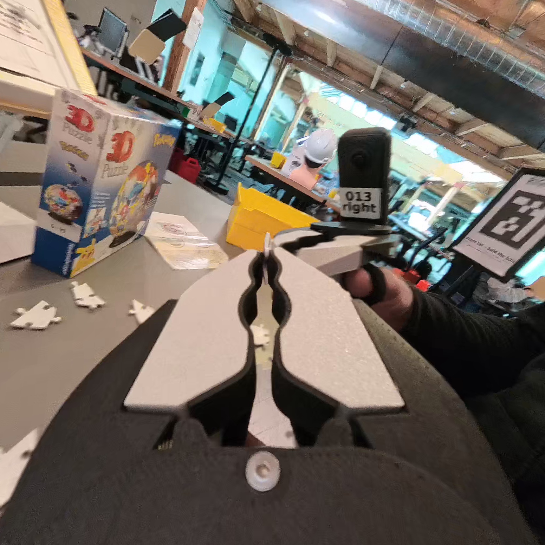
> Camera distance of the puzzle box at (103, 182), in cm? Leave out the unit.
30
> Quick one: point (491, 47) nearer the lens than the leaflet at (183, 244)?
no
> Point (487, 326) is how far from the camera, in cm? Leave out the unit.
36
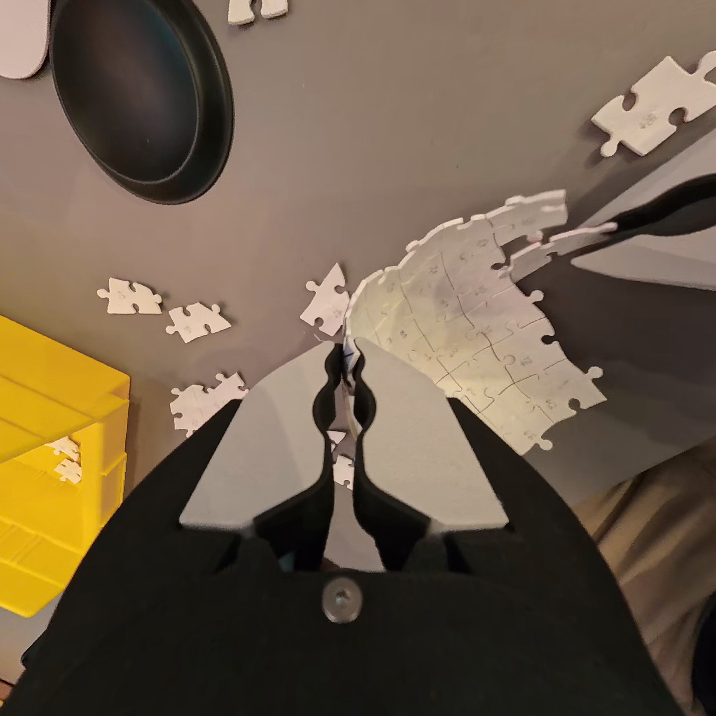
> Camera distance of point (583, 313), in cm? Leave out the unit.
18
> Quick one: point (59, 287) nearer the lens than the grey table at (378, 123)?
no
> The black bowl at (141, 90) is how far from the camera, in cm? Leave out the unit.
15
